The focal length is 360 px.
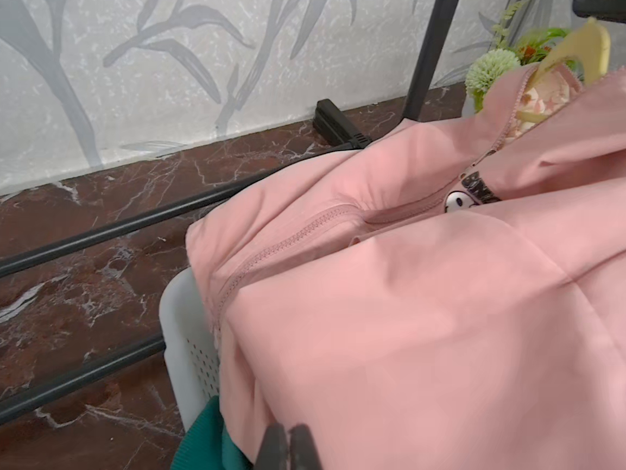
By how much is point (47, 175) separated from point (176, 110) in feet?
0.69

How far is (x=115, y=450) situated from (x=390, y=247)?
0.31 meters

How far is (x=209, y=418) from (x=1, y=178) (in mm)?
504

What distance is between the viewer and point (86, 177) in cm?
51.7

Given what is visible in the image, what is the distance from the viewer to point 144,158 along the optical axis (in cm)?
55.3

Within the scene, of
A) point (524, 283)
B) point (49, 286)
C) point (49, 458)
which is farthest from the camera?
point (49, 286)

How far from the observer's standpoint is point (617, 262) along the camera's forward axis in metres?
0.16

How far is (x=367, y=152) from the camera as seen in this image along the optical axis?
33.2 cm

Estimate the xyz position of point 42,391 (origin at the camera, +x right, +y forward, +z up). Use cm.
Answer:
(-24.2, 31.3, -13.1)

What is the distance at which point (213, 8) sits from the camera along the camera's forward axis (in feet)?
1.63

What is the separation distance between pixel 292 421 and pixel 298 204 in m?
0.17

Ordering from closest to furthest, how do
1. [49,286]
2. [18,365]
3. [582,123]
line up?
[582,123]
[18,365]
[49,286]

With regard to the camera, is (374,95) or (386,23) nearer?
(386,23)

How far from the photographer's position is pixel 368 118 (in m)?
0.68

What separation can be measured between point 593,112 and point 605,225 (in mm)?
76

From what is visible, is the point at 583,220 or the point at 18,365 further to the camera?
the point at 18,365

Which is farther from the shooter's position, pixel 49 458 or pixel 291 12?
pixel 291 12

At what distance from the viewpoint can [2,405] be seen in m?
0.30

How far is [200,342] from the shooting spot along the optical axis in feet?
0.93

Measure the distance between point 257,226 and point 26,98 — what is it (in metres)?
0.40

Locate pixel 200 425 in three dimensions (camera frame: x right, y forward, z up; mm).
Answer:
(-73, 231, -115)

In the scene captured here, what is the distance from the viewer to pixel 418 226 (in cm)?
18.4

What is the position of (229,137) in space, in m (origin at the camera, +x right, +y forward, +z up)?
(-0.146, 0.631, 0.159)
